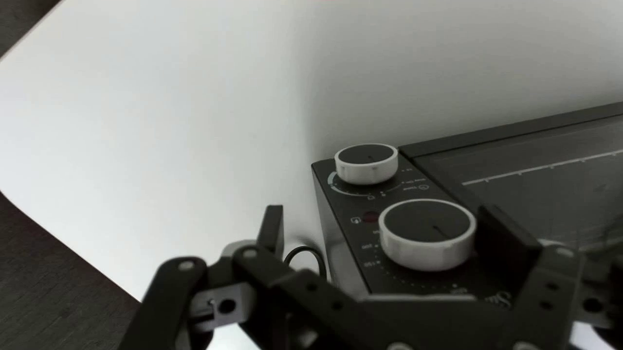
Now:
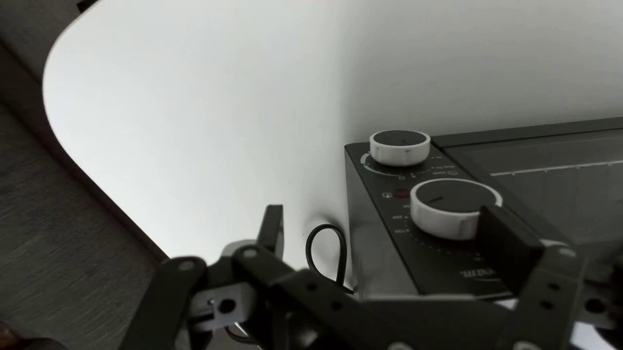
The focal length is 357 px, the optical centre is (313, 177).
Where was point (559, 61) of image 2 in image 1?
[522, 56]
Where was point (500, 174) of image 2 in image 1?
[473, 182]
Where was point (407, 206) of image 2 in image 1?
[377, 232]
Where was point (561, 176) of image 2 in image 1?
[536, 177]
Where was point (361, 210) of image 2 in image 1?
[335, 231]
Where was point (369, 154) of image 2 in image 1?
[336, 173]
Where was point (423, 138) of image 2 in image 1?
[390, 152]
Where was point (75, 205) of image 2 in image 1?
[42, 244]
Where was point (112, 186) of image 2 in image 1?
[64, 231]
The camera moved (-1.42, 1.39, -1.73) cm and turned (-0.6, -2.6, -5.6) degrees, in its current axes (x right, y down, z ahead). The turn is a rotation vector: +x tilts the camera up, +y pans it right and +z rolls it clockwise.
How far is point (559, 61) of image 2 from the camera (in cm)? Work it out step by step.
Match in image 1: (522, 56)
Lens distortion: small
Without the rotation = (522, 56) rotated by (0.6, 2.6, 5.6) degrees = (557, 71)
Disparity in y = 71 - 61 = 10 px
Pixels from centre = 71 - 177 = -106 px
Depth = (focal length * move down - pixels from centre * move ahead) / disparity = (357 * 1.39 - (-106) * (-1.73)) / 10 = (496.23 - 183.38) / 10 = 312.85 / 10 = 31.3 cm
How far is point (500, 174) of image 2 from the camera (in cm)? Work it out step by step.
Match in image 1: (473, 182)
Lens distortion: small
Without the rotation = (473, 182) rotated by (0.6, 2.6, 5.6) degrees = (492, 195)
Disparity in y = 195 - 174 = 21 px
Pixels from centre = 195 - 177 = 18 px
Depth = (focal length * move down - pixels from centre * move ahead) / disparity = (357 * 1.39 - 18 * (-1.73)) / 21 = (496.23 - (-31.14)) / 21 = 527.37 / 21 = 25.1 cm
